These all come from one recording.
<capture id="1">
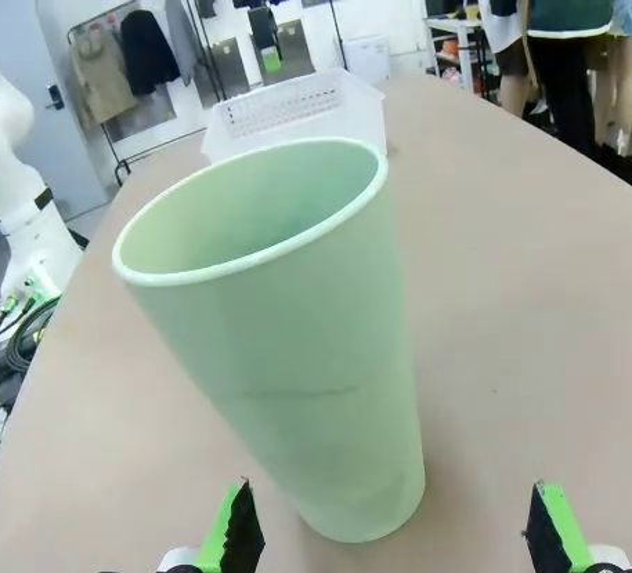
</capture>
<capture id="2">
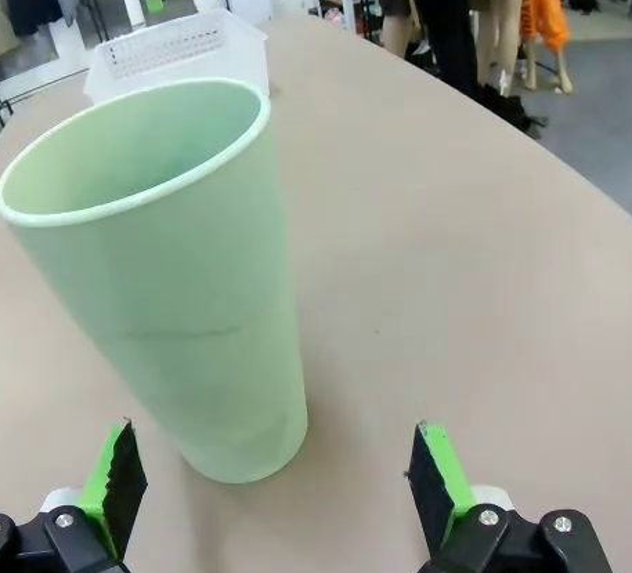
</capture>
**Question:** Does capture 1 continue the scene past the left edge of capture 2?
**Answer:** yes

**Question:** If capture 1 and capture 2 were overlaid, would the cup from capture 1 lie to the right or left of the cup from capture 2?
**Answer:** right

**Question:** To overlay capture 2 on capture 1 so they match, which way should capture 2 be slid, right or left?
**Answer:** right

